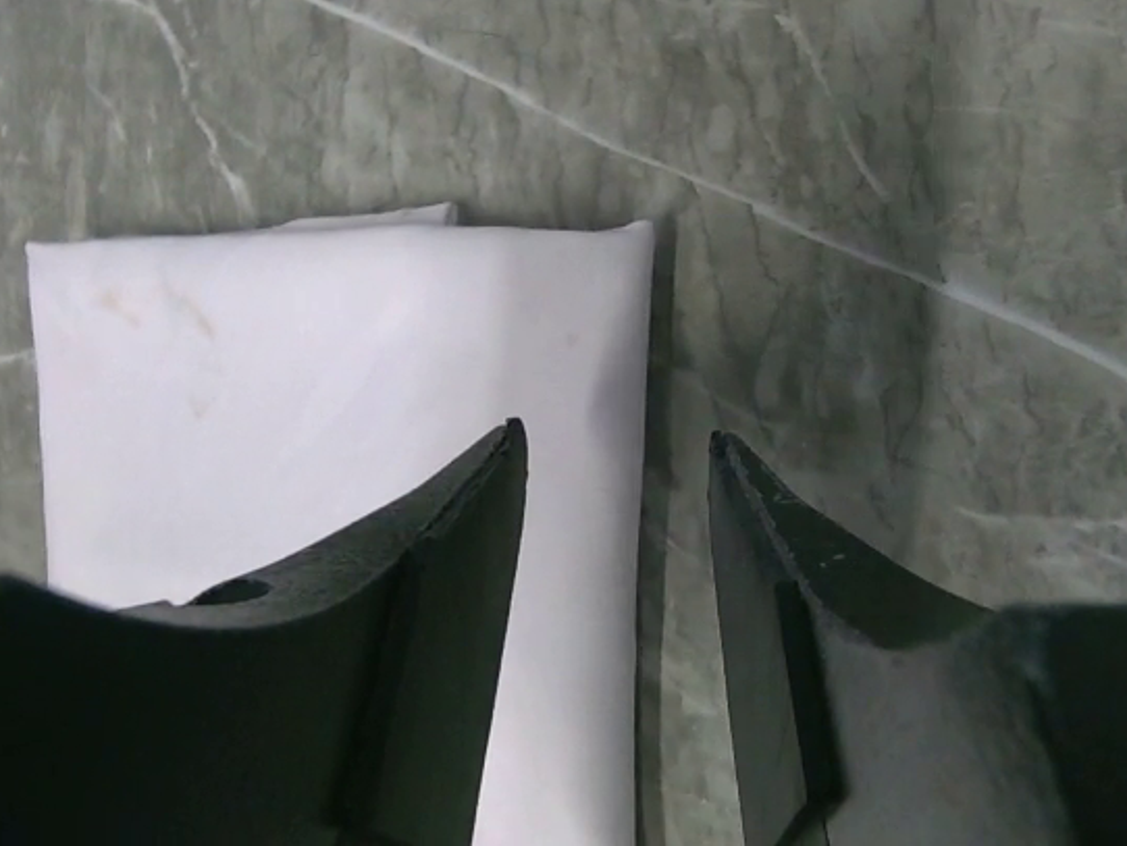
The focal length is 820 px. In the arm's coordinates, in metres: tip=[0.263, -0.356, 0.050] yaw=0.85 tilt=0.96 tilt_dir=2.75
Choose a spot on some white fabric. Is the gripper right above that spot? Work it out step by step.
White fabric: at (250, 389)
Where the gripper would land: (694, 433)
Error right in the image ~ -0.116 m
Error up in the image ~ 0.007 m
Image right, in the arm's axes = (cos(yaw), sin(yaw)) = (cos(0.85), sin(0.85)) = (0.660, 0.751)
Image up, in the arm's axes = (-sin(yaw), cos(yaw)) = (-0.751, 0.660)
Move = error right * image right + error up * image up = -0.116 * (0.660, 0.751) + 0.007 * (-0.751, 0.660) = (-0.082, -0.082) m
New position = tip + move = (0.263, -0.356) + (-0.082, -0.082) = (0.181, -0.438) m
Distance to move = sqrt((-0.082)**2 + (-0.082)**2) = 0.116 m
Lined up (within 0.02 m)? 0.116 >= 0.02, so no
